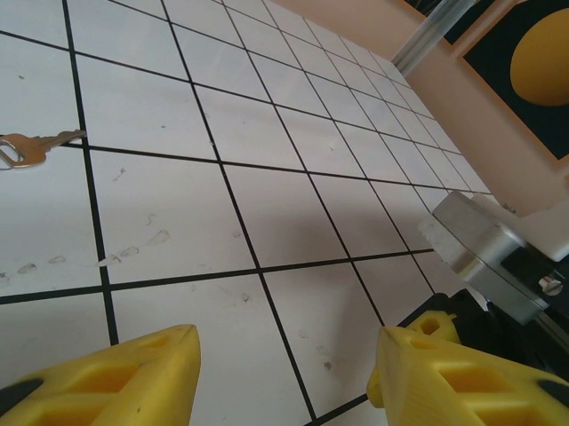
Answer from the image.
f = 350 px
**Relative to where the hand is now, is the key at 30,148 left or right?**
I'd say left.

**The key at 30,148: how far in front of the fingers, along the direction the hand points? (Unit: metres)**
0.131 metres along the approach axis.

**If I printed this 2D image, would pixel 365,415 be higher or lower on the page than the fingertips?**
Pixel 365,415 is lower in the 2D image.

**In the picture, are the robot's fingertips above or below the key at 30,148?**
The robot's fingertips appear below the key at 30,148 in the picture.

